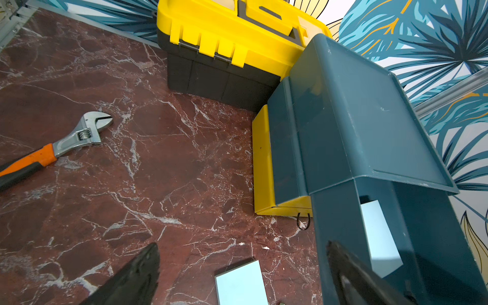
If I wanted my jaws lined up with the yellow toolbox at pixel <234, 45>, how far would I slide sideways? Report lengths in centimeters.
left: 1.4 centimeters
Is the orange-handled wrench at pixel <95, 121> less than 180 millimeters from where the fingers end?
nope
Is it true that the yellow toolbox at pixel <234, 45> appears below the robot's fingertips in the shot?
nope
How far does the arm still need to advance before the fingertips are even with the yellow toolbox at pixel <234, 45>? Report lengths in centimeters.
25.7 centimeters
